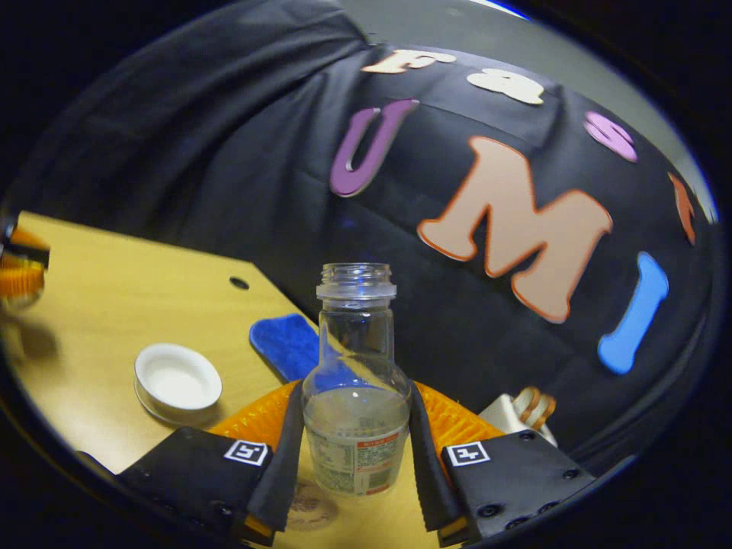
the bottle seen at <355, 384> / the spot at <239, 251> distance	75.7 cm
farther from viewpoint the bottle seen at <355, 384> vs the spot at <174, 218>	The spot at <174, 218>
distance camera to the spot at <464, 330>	49.8 cm
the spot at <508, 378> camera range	43.9 cm
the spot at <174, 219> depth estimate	71.3 cm
